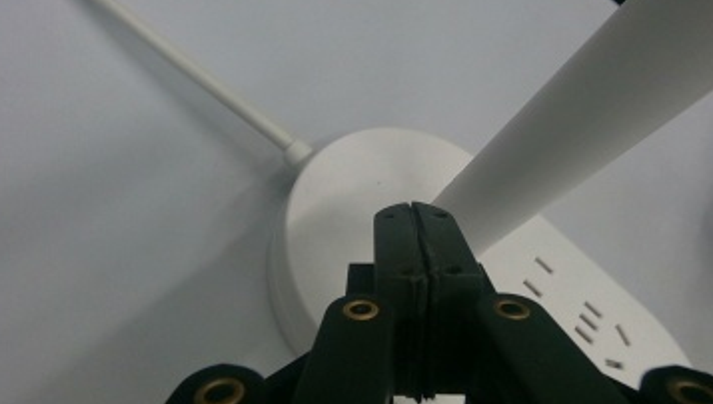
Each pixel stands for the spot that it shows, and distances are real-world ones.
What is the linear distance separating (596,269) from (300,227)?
0.12 meters

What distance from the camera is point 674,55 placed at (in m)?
0.07

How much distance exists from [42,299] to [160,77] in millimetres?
94

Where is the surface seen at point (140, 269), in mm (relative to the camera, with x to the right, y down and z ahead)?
(-67, 21, 136)

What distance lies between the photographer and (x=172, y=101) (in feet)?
0.56

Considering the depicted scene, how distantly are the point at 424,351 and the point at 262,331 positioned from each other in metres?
0.08

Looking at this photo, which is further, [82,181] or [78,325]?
[82,181]

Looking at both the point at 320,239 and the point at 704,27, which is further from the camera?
the point at 320,239

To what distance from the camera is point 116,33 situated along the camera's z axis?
0.588 feet

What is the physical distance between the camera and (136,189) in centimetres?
14.9

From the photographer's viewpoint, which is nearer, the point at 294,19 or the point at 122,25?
the point at 122,25

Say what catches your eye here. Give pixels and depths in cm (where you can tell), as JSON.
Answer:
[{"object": "stem", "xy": [606, 101], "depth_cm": 7.8}, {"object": "thin white cord", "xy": [180, 61]}]

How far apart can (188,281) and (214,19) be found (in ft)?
0.42

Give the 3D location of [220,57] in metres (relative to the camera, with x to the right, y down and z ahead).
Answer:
(-0.059, -0.063, 0.193)

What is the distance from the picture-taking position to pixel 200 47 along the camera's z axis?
0.629ft

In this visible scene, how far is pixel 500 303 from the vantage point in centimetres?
7.2

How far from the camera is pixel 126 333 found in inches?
4.97

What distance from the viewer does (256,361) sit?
135 mm
